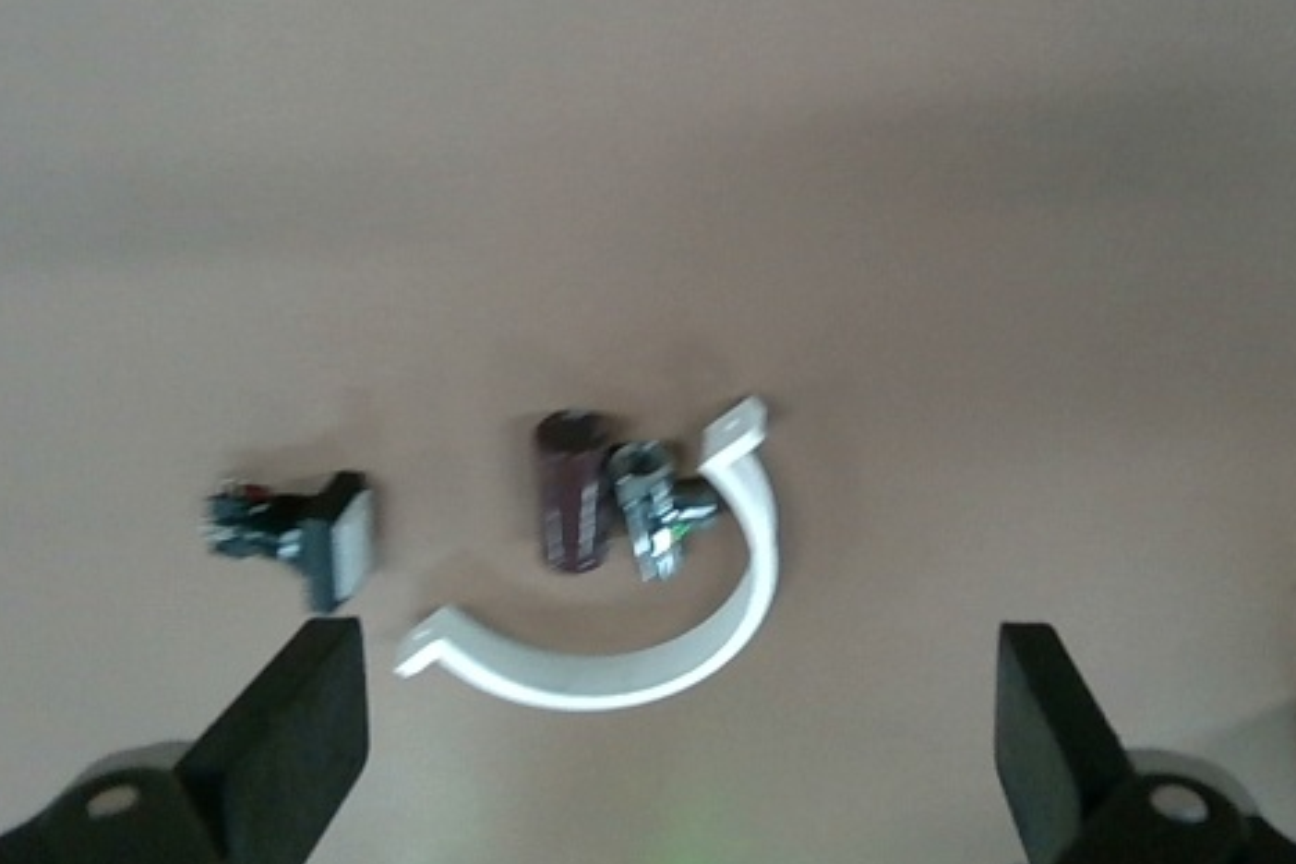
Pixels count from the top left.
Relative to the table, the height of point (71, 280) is 0.0 centimetres.
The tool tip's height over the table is 24.1 centimetres.
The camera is 36.0 centimetres above the table.
